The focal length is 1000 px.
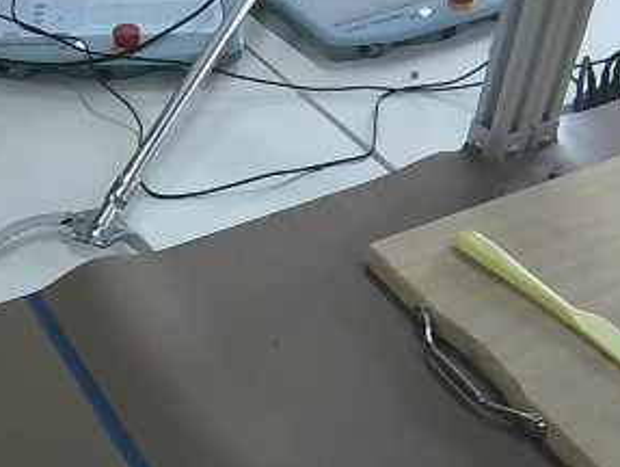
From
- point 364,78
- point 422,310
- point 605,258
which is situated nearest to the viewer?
point 422,310

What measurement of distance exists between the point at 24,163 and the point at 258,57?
312 mm

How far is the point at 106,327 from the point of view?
62.8cm

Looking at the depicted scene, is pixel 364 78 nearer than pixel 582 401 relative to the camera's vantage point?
No

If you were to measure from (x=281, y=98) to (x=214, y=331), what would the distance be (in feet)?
1.565

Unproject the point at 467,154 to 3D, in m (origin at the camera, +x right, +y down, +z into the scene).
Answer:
(0.119, -0.059, 0.809)

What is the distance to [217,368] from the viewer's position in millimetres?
611

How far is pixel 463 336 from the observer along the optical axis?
634mm

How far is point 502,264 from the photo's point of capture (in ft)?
2.218

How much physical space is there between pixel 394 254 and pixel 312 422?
150 millimetres

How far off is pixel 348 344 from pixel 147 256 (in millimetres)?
154

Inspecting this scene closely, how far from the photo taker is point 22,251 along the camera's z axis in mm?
840

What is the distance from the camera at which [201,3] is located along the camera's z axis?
1.157 meters

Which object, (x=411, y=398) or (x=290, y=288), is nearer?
(x=411, y=398)

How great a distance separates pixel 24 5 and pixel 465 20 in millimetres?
489

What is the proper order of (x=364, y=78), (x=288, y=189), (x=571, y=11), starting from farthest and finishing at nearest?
(x=364, y=78), (x=288, y=189), (x=571, y=11)

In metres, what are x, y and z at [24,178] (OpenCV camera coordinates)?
(-0.265, -0.053, 0.924)

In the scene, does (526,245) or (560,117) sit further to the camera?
(560,117)

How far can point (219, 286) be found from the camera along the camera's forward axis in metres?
0.673

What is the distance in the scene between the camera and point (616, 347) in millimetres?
629

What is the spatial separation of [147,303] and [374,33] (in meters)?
0.574

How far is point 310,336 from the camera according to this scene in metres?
0.642

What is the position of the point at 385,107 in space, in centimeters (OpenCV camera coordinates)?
(7.5, -12.8, 107.0)
